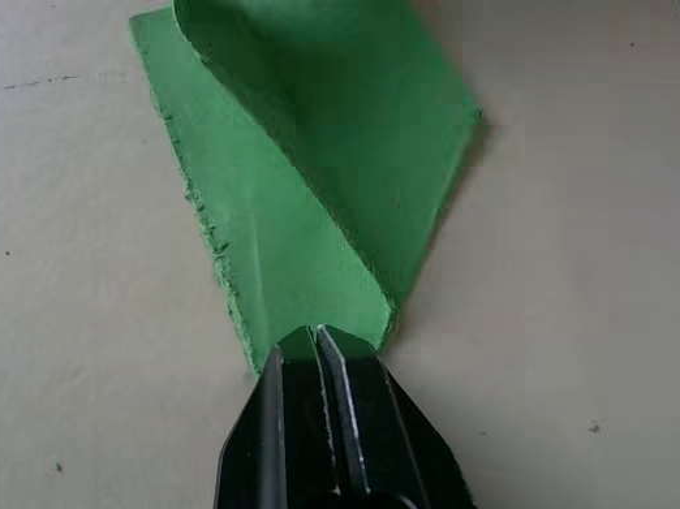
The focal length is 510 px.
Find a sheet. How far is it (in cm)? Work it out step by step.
Location: (321, 171)
Edge pixels: (192, 203), (475, 101)
Span in the image = sqrt((475 - 192)^2 + (203 - 101)^2) = 301 px
Physical span ≈ 7.5 cm
Depth = focal length * physical span / span in the image = 510 * 7.5 / 301 = 12.7 cm
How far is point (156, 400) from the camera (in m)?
0.102
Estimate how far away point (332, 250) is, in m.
0.112
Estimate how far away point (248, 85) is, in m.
0.127
